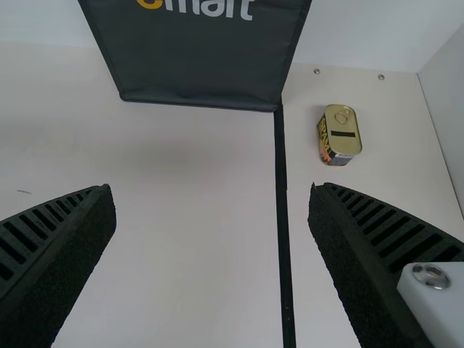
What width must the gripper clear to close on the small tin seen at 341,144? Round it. 0.06 meters
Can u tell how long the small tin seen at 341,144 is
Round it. 0.11 meters
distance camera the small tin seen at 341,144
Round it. 0.46 meters
